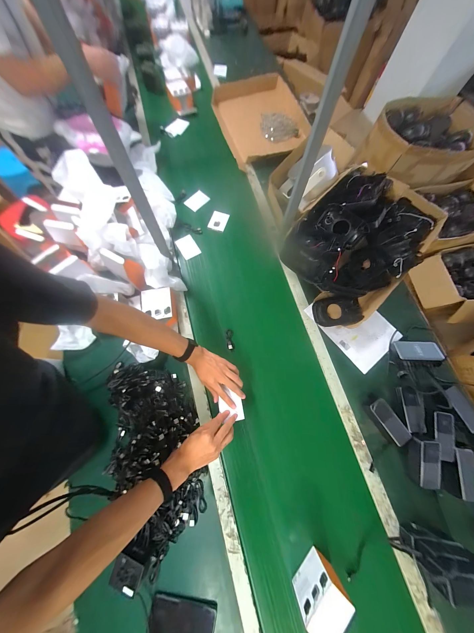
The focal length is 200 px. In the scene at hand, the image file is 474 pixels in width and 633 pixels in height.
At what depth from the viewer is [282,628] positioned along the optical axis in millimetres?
507

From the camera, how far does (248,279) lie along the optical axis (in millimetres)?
822

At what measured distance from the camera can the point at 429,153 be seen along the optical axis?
1160mm

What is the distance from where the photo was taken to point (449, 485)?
1.966 ft

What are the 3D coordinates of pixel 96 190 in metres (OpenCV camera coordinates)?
(-0.439, -0.393, 0.639)

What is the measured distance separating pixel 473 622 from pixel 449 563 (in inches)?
10.15

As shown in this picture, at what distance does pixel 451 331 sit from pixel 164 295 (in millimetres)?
1931

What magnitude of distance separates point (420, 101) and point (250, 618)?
2.421 metres

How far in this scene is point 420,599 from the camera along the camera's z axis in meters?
0.525

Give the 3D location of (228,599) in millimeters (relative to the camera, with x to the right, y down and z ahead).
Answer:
(-21, 726, 526)

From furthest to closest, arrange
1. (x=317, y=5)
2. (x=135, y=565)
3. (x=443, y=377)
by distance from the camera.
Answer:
(x=317, y=5), (x=443, y=377), (x=135, y=565)

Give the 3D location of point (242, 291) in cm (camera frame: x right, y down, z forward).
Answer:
(2.4, -10.2, 82.8)

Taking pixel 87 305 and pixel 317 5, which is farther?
pixel 317 5

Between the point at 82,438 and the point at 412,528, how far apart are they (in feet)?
2.923

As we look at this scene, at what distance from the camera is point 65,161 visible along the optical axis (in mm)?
587

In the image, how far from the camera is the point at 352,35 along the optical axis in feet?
1.254

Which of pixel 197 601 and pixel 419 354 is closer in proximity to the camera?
pixel 197 601

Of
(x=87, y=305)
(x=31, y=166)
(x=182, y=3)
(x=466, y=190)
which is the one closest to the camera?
(x=87, y=305)

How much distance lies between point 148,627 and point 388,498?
0.697 metres

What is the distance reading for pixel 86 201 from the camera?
0.649m

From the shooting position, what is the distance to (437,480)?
55.5 centimetres

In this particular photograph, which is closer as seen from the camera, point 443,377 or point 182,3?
point 443,377

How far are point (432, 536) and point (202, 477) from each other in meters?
0.626
